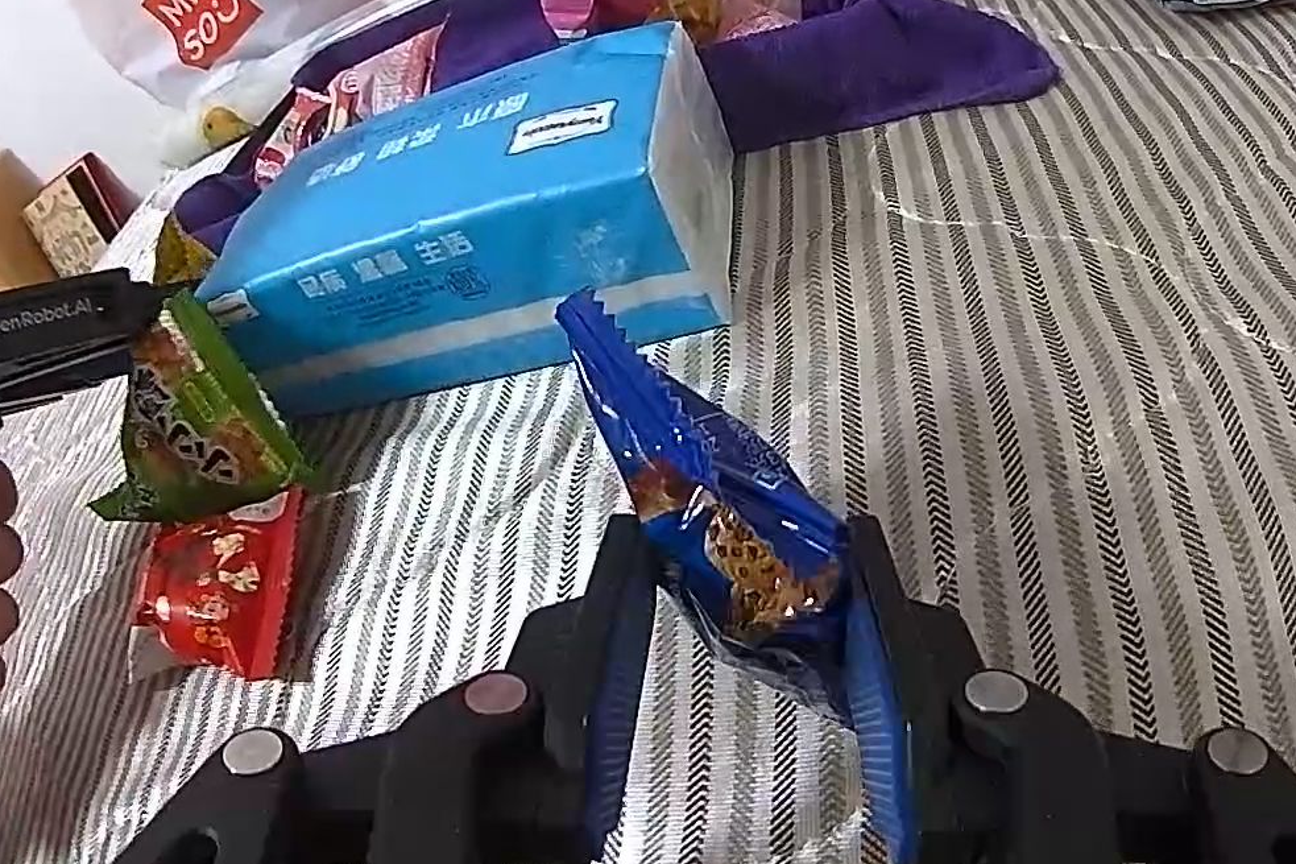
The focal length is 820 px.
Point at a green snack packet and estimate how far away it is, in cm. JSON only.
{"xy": [208, 443], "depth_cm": 19.6}
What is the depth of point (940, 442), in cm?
16.6
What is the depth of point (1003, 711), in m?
0.073
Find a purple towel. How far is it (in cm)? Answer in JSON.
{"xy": [874, 50], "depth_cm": 24.4}
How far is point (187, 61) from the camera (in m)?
0.480
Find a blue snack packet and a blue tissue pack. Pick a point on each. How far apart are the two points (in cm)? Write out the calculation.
Blue snack packet: at (757, 569), depth: about 10.9 cm
Blue tissue pack: at (413, 253), depth: about 19.0 cm
Difference across the image: about 9.9 cm
Depth difference = 19.0 - 10.9 = 8.1 cm
Straight-line distance = sqrt(difference across the image^2 + depth difference^2) = sqrt(9.9^2 + 8.1^2) = 12.8 cm
